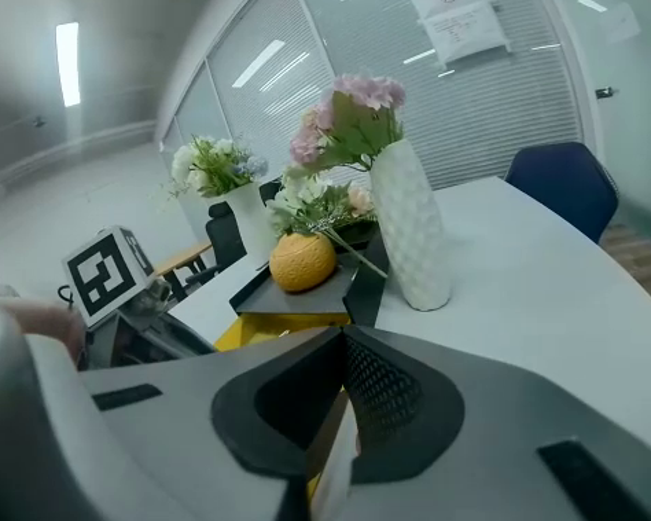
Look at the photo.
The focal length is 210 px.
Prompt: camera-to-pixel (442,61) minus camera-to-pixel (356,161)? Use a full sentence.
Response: Taking pixel (356,161) as the reference, pixel (442,61) is farther away by 35.8 cm.

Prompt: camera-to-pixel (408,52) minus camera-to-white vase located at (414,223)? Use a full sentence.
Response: Taking the white vase located at (414,223) as the reference, pixel (408,52) is farther away by 41.8 cm.

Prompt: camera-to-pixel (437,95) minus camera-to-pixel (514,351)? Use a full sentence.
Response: Taking pixel (514,351) as the reference, pixel (437,95) is farther away by 52.1 cm.

